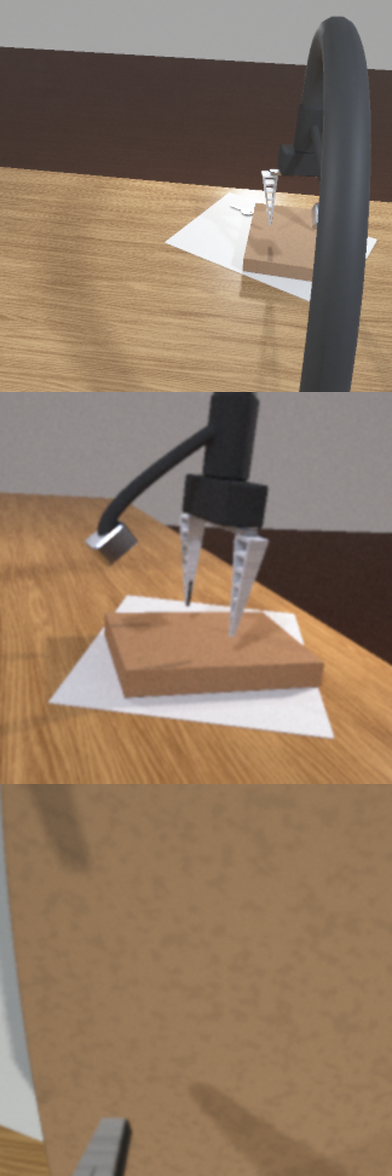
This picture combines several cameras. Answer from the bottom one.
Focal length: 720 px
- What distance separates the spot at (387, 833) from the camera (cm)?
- 11 cm
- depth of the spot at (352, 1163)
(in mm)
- 166 mm
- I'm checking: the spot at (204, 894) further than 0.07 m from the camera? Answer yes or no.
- yes
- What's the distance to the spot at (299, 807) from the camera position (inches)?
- 4 in
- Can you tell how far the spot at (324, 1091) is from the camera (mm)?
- 148 mm
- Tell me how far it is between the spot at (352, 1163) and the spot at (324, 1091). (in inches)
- 1 in
